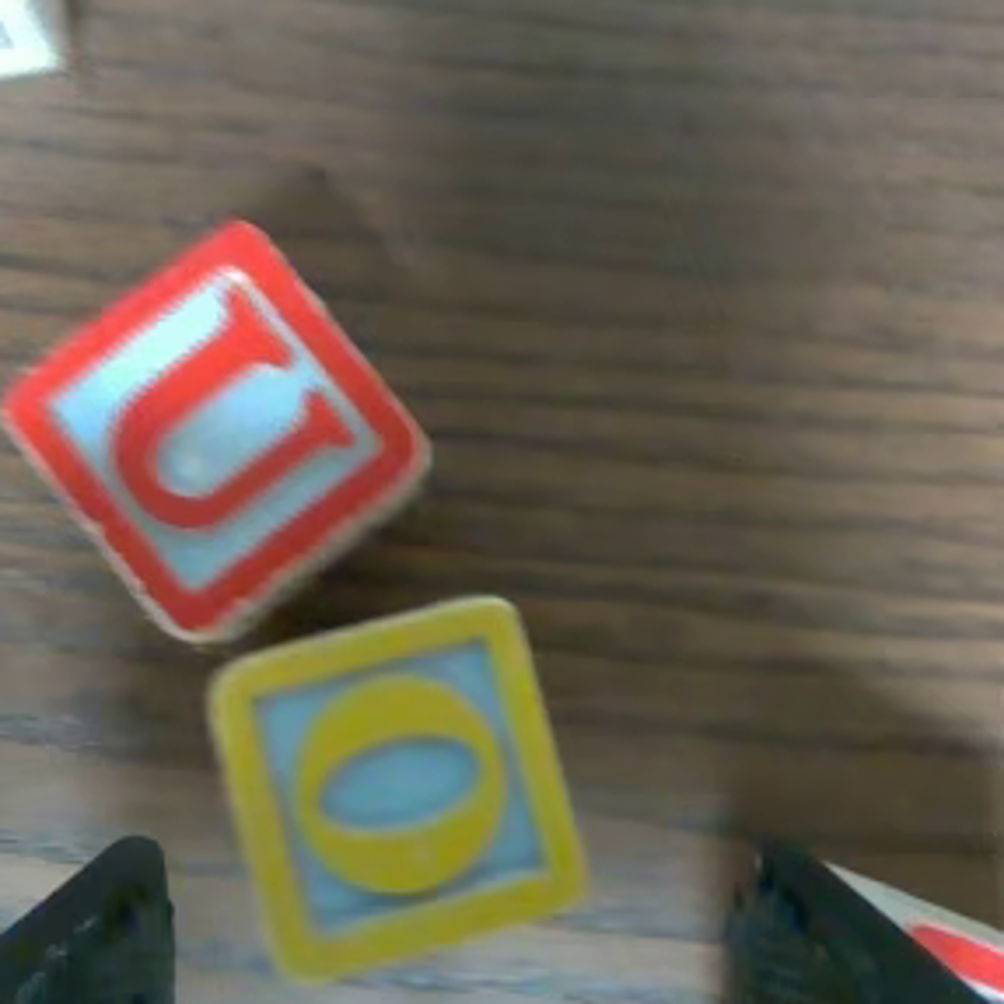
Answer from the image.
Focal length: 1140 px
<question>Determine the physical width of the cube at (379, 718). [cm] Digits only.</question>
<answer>3</answer>
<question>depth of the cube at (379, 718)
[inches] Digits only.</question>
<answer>4</answer>
